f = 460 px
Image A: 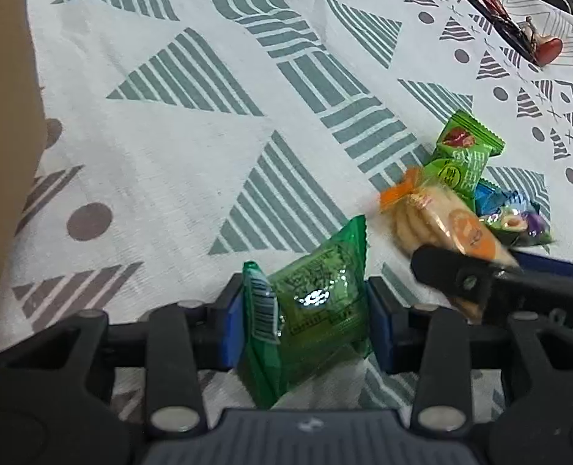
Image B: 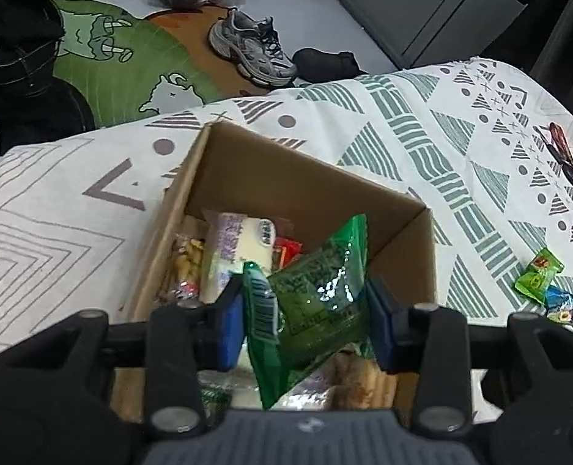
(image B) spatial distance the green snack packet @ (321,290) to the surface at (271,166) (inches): 6.2
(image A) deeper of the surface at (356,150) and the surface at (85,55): surface at (356,150)
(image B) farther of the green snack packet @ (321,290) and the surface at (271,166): surface at (271,166)
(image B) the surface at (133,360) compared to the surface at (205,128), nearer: surface at (133,360)
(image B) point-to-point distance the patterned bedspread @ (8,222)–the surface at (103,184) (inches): 2.9
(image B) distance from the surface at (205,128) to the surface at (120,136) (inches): 4.3
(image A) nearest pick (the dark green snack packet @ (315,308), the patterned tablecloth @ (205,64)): dark green snack packet
